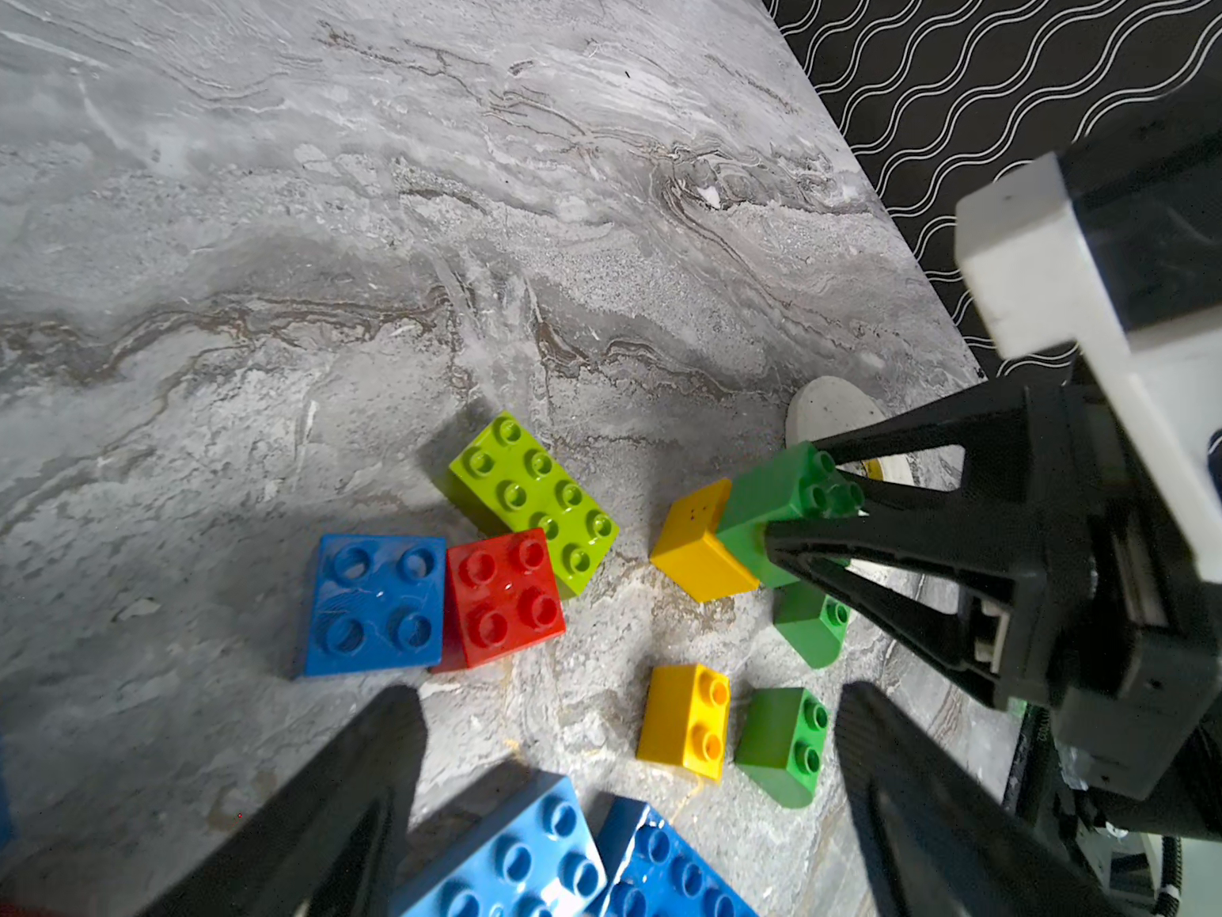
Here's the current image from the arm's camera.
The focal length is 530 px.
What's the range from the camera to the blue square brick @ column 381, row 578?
0.139 m

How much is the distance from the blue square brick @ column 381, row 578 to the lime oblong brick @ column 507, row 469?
0.062 m

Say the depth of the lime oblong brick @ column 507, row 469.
0.194 m

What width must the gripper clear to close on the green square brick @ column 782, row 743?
0.033 m

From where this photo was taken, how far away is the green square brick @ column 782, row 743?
0.212 m

